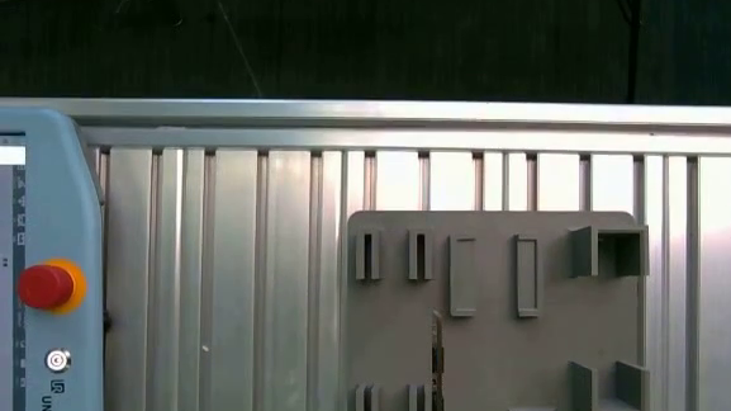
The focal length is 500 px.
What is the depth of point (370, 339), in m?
0.358
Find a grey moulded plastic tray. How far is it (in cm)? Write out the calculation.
Position in the image: (536, 292)
Opposite edges: (347, 372), (646, 372)
Size in pixels = 646 - 347 = 299 px
Real size ≈ 20.0 cm
Distance = focal length * real size / size in pixels = 500 * 20.0 / 299 = 33.4 cm
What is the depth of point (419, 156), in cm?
36.9
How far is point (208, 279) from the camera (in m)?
0.366
